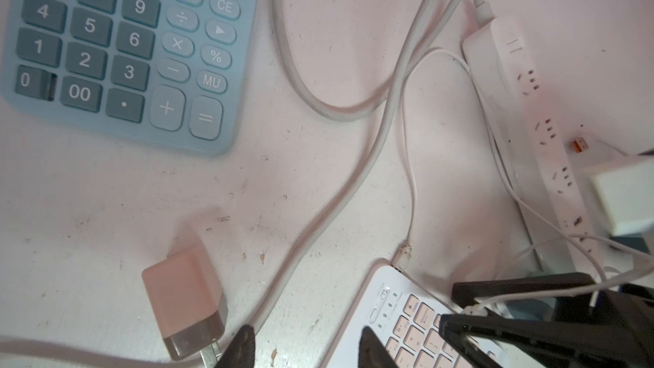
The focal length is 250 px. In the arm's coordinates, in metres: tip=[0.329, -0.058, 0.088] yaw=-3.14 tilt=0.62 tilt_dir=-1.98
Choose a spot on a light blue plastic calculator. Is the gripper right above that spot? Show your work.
Light blue plastic calculator: at (124, 60)
Going straight down, the gripper lands at: (274, 293)
Offset right in the picture ≈ -0.087 m
Offset up in the picture ≈ 0.127 m
Picture right, in the arm's axes = (cos(yaw), sin(yaw)) = (cos(-3.14), sin(-3.14)) = (-1.000, -0.002)
Picture up, in the arm's axes = (-sin(yaw), cos(yaw)) = (0.002, -1.000)
Move = offset right × picture right + offset up × picture up = -0.087 × (-1.000, -0.002) + 0.127 × (0.002, -1.000) = (0.087, -0.127) m
Target = tip + move = (0.329, -0.058) + (0.087, -0.127) = (0.416, -0.185) m
Length of the move = √(0.087² + (-0.127)²) = 0.154 m
Lined up (within 0.02 m)? 0.154 ≥ 0.02, so no
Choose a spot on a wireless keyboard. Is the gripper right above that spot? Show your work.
Wireless keyboard: at (393, 306)
Going straight down, the gripper lands at: (274, 293)
Offset right in the picture ≈ 0.092 m
Offset up in the picture ≈ -0.016 m
Picture right, in the arm's axes = (cos(yaw), sin(yaw)) = (cos(-3.14), sin(-3.14)) = (-1.000, -0.002)
Picture up, in the arm's axes = (-sin(yaw), cos(yaw)) = (0.002, -1.000)
Move = offset right × picture right + offset up × picture up = 0.092 × (-1.000, -0.002) + (-0.016) × (0.002, -1.000) = (-0.092, 0.016) m
Target = tip + move = (0.329, -0.058) + (-0.092, 0.016) = (0.237, -0.042) m
Length of the move = √((-0.092)² + 0.016²) = 0.093 m
Lined up (within 0.02 m)? 0.093 ≥ 0.02, so no
